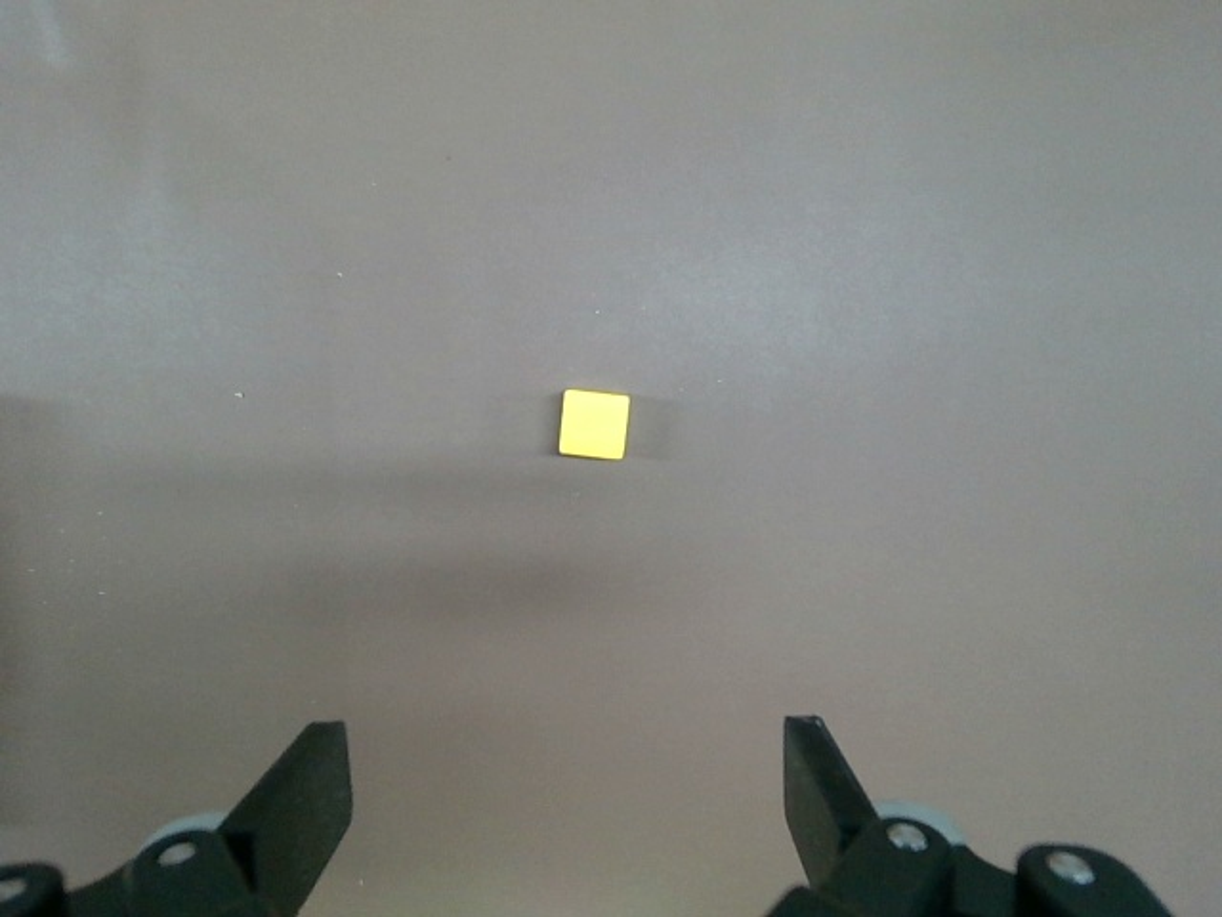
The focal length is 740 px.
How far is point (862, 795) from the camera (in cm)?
11.6
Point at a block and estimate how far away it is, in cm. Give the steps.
Position in the image: (592, 415)
Edges: (562, 421), (627, 428)
Span in the image = √((627 − 562)² + (428 − 421)²) = 65 px
True span ≈ 4.9 cm
Distance = focal length × true span / span in the image = 740 × 4.9 / 65 = 55.8 cm
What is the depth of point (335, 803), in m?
0.14
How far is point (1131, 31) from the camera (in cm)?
55.9
